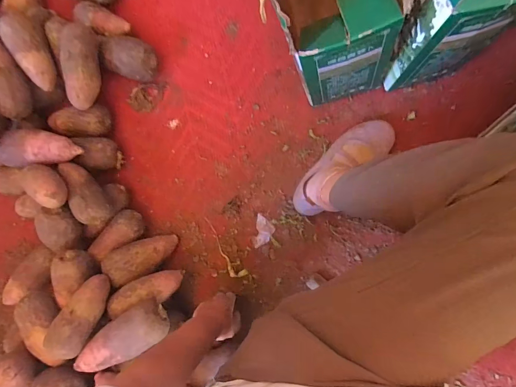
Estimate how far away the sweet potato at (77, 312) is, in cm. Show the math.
Edge pixels: (104, 275), (53, 357)
Actual span ≈ 17.6 cm
Span in the image = sqrt((104 - 53)^2 + (357 - 275)^2) = 97 px
Focal length ≈ 330 px
Distance from the camera = focal length * actual span / span in the image = 330 * 17.6 / 97 = 59.9 cm
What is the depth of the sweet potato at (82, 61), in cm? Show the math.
Edge pixels: (76, 22), (84, 110)
Actual span ≈ 17.5 cm
Span in the image = sqrt((84 - 76)^2 + (110 - 22)^2) = 88 px
Distance from the camera = focal length * actual span / span in the image = 330 * 17.5 / 88 = 65.6 cm
